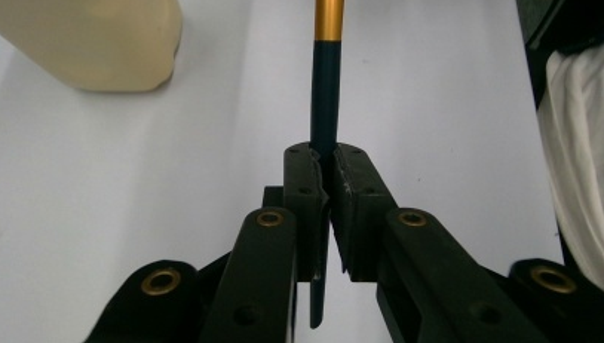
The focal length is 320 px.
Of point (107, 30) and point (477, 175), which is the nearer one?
point (107, 30)

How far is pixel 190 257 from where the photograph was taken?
0.640ft

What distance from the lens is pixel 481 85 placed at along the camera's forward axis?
231mm

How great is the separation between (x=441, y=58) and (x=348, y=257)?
211 millimetres

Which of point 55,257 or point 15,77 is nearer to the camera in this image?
point 55,257

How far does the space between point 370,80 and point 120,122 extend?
18.0 centimetres

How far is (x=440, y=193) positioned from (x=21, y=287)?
0.864 feet

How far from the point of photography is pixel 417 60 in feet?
0.78

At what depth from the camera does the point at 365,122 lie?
0.22 meters

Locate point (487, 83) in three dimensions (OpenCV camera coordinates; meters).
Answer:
(0.134, -0.063, 0.231)

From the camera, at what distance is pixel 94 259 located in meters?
0.20

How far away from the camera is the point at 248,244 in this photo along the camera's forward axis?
0.197 feet

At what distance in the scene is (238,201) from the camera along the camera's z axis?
0.21 m

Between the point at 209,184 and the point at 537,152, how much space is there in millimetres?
219

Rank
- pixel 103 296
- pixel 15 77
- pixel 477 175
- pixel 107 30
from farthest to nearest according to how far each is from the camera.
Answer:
pixel 15 77 → pixel 477 175 → pixel 103 296 → pixel 107 30

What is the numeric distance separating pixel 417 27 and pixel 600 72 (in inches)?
6.74

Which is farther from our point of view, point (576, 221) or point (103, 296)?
point (576, 221)

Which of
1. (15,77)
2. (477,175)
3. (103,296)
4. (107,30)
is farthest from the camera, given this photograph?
(15,77)

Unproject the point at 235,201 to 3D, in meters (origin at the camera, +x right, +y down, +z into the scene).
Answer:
(-0.043, 0.019, 0.206)

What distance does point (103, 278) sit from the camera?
0.629ft

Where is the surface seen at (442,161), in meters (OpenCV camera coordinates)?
(0.093, -0.007, 0.213)

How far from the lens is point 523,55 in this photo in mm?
239

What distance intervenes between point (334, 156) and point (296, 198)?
0.87 inches
